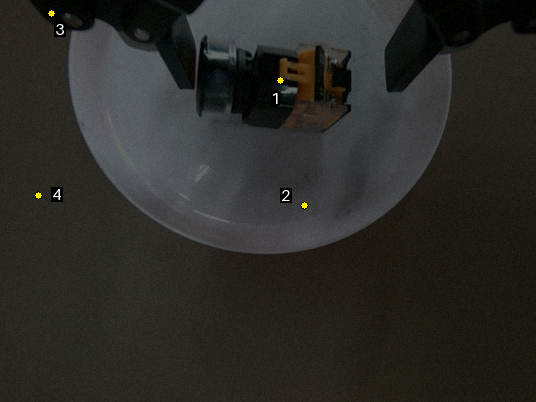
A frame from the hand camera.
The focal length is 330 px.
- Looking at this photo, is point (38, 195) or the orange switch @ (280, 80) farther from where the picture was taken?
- point (38, 195)
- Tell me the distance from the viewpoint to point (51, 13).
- 0.094 meters
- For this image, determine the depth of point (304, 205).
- 0.167 meters
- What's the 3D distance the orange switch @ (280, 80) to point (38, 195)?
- 0.132 meters
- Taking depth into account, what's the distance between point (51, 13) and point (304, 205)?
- 0.124 meters
